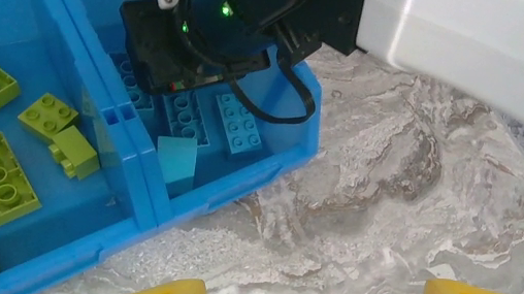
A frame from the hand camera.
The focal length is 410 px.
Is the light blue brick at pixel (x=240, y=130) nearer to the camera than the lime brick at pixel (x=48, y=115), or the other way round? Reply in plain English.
In the depth comparison of the lime brick at pixel (x=48, y=115) and the light blue brick at pixel (x=240, y=130), the closer one is the lime brick.
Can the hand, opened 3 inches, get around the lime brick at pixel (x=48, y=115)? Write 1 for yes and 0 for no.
1
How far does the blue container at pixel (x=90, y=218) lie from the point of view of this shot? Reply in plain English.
The blue container at pixel (x=90, y=218) sits 13 inches from the camera.
